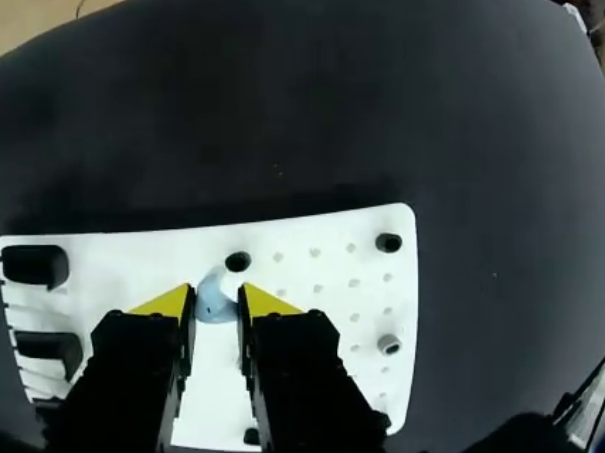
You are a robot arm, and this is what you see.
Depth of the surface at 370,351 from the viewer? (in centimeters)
16.3 centimeters
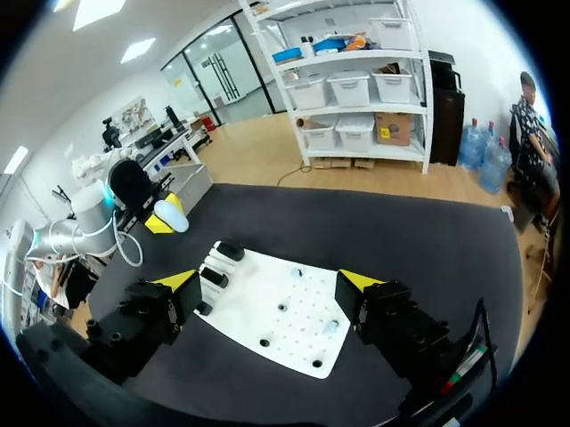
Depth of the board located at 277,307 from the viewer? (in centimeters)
25.4 centimeters
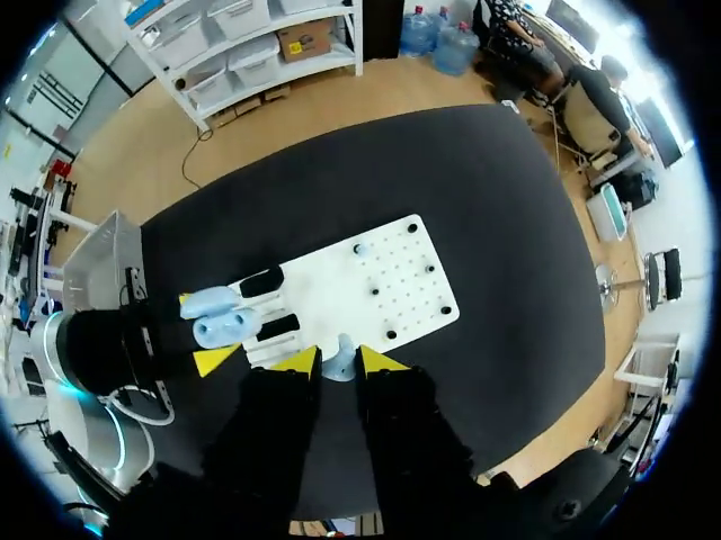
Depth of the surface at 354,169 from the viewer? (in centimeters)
34.4 centimeters
